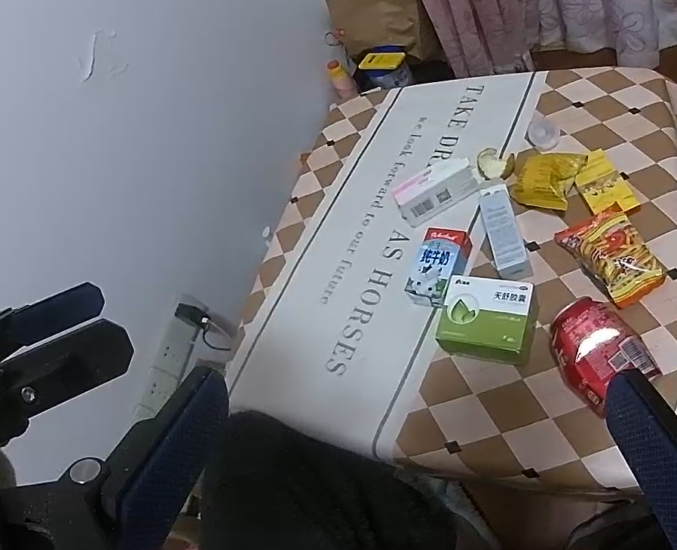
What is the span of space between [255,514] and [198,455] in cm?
36.4

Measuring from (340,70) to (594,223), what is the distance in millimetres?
1054

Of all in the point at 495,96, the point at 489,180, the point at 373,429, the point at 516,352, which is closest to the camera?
the point at 516,352

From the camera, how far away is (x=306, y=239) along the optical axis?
67.2 cm

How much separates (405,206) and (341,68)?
915 millimetres

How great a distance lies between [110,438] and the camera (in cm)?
83.8

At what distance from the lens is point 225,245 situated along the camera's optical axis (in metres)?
1.089

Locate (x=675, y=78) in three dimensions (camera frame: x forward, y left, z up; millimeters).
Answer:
(950, -910, 537)

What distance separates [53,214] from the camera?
0.731 metres

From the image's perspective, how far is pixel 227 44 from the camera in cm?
101.7

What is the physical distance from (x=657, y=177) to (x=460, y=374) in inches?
12.93

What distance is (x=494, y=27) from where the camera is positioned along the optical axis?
1.063 meters

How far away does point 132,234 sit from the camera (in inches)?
34.57

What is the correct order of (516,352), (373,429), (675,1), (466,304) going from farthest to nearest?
(675,1) → (373,429) → (466,304) → (516,352)

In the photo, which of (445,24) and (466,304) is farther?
(445,24)

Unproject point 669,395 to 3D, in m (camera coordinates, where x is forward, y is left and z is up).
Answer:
(0.342, -0.299, -0.121)

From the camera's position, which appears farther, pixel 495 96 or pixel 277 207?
pixel 277 207

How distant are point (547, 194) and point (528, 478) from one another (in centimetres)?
30.3

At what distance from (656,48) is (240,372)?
4.224 feet

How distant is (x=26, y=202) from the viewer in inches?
26.86

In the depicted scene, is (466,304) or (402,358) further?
(402,358)

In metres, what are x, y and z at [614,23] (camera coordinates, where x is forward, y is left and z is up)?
(0.954, -0.719, 0.675)

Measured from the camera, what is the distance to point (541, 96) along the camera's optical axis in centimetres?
58.8
